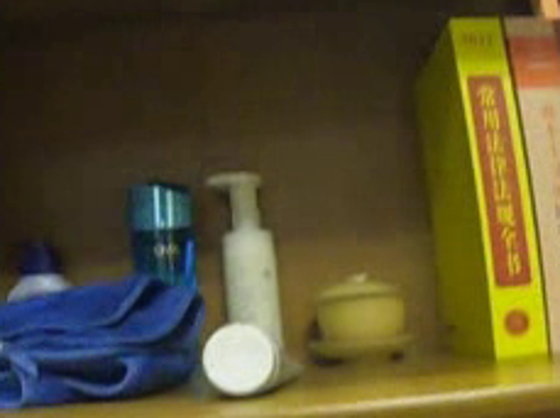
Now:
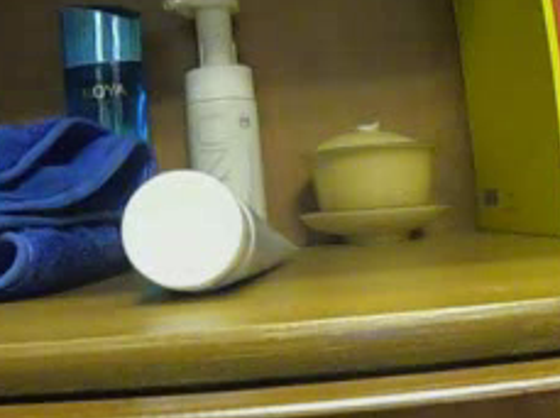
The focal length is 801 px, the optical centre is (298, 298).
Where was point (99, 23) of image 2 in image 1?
[157, 196]
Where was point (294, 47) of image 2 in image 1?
[304, 208]
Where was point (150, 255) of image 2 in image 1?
[216, 377]
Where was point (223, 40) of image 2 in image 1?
[250, 210]
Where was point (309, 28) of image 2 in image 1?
[315, 192]
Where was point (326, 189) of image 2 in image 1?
[326, 325]
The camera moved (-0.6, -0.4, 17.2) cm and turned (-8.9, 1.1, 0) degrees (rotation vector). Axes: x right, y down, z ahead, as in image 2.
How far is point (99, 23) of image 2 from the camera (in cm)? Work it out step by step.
Same point in image 1: (157, 196)
Lens distortion: too large to triangulate
Depth ≈ 45.7 cm
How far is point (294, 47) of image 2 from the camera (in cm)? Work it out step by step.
Same point in image 1: (304, 208)
Lens distortion: too large to triangulate
Depth ≈ 52.7 cm
